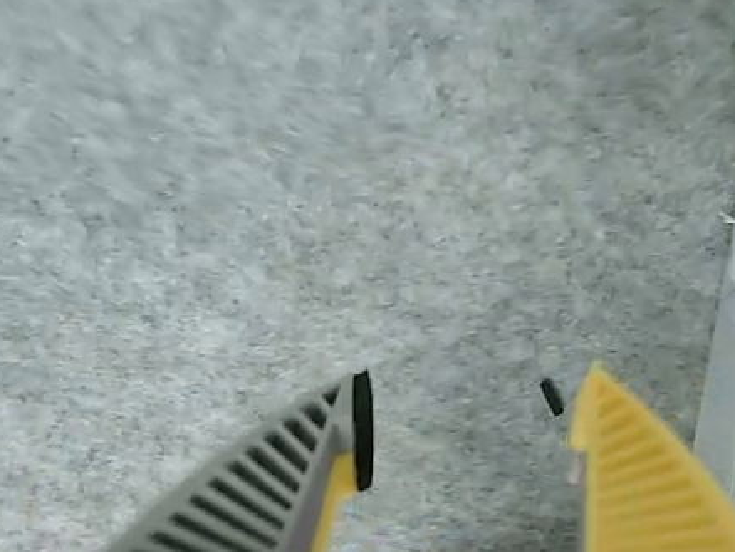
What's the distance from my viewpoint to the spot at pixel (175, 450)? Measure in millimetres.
232
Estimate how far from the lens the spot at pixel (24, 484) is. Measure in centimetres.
24.3
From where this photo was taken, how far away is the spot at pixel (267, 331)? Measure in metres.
0.207
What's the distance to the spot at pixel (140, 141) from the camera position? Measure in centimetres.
18.0
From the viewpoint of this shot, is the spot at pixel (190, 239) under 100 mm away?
No.
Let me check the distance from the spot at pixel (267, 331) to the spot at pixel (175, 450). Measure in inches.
2.1
